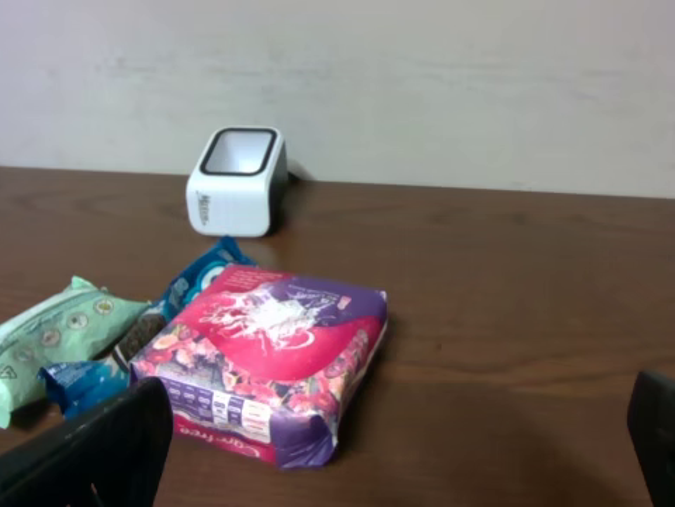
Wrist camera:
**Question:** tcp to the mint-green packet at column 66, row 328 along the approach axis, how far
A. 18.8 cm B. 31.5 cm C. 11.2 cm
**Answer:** A

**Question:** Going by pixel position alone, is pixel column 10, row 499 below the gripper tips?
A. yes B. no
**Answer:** A

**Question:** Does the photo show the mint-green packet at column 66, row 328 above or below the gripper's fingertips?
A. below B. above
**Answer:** B

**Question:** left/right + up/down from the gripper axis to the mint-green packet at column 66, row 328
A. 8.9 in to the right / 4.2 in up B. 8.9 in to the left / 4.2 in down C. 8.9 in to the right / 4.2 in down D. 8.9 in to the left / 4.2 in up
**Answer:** B

